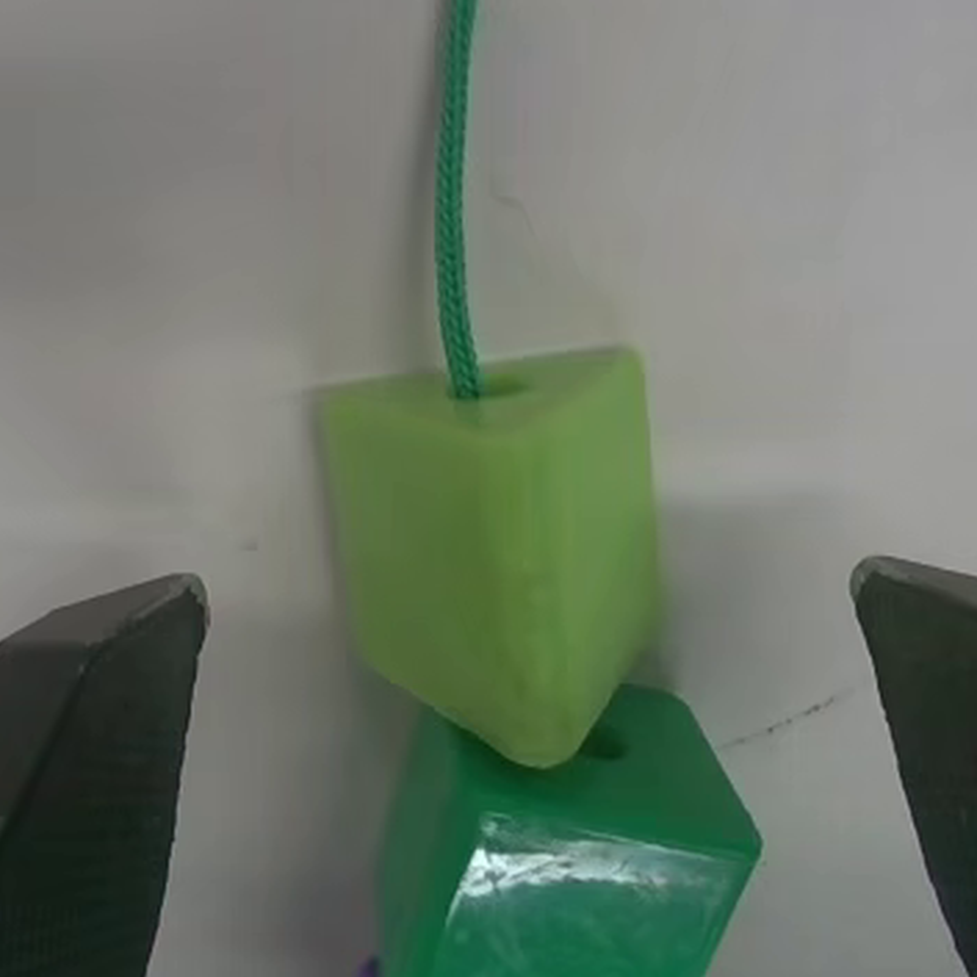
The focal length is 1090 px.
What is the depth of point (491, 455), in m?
0.089
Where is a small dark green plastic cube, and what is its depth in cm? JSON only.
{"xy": [554, 900], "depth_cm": 9.9}
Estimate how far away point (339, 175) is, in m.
0.108
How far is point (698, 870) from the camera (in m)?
0.100
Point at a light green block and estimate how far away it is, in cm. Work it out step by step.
Position in the image: (499, 513)
Opposite edges: (482, 400), (527, 763)
Size in the image = sqrt((527 - 482)**2 + (763 - 400)**2) = 366 px
Physical size ~ 3.3 cm
Depth = focal length * physical size / size in the image = 1090 * 3.3 / 366 = 9.8 cm
